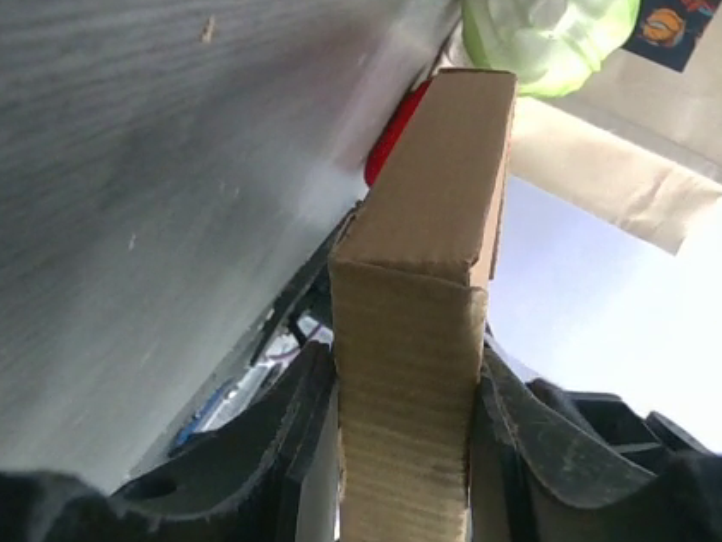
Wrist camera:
> Does the camera see the spot at pixel 429,266 at a greater distance than the spot at pixel 544,438?
Yes
> Does the camera see the spot at pixel 33,201 at a greater distance than the spot at pixel 607,397?
No
> Does the camera see the spot at pixel 26,354 at a greater distance than the spot at pixel 537,271?
No
